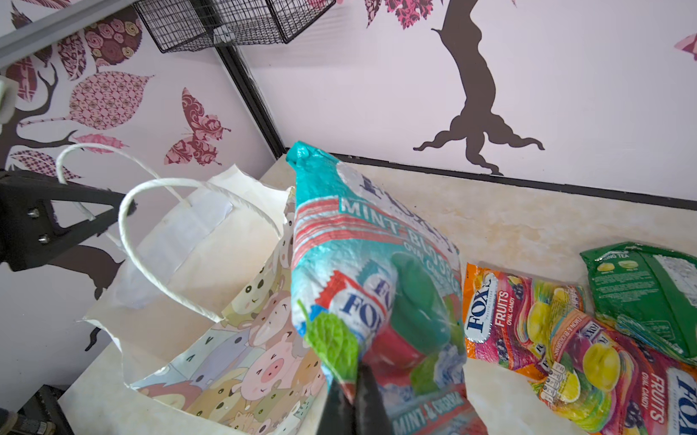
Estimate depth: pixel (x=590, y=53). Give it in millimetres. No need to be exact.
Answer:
The distance between the lens and pixel (x=590, y=53) is 404 millimeters.
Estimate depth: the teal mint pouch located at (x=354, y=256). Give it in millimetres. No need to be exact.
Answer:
The distance between the lens and the teal mint pouch located at (x=354, y=256) is 100 millimeters.
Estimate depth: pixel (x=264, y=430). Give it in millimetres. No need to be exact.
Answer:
The distance between the lens and pixel (x=264, y=430) is 326 millimeters.
